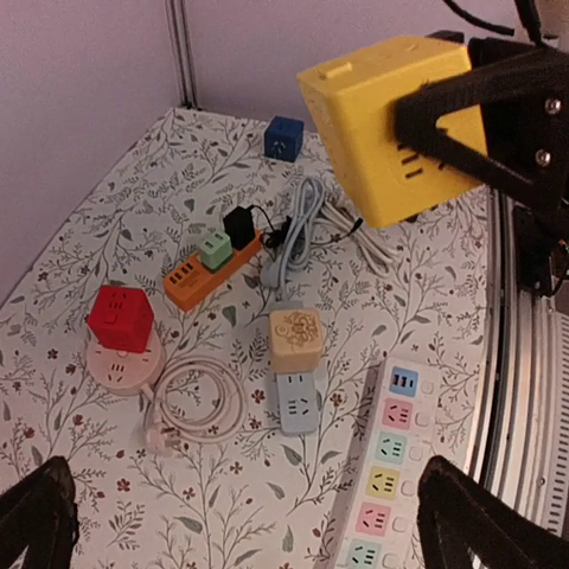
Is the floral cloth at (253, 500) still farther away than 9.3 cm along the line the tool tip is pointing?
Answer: Yes.
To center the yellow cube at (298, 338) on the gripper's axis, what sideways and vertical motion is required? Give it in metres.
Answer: The alignment correction needed for the yellow cube at (298, 338) in gripper coordinates is 0.055 m right and 0.152 m down.
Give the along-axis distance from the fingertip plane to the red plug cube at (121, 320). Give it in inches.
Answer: Approximately 12.7 in.
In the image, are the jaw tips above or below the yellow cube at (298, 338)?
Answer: In the image, the jaw tips are below the yellow cube at (298, 338).
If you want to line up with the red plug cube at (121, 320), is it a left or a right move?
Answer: Looks like left.
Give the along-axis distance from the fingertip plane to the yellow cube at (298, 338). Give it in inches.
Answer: It's 11.8 in.
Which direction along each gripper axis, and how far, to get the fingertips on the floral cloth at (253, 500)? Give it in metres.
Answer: Move 0.007 m right, 0.312 m down and 0.204 m forward.
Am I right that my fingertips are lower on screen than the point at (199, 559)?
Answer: No.
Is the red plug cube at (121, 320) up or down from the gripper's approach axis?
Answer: The gripper should go down.
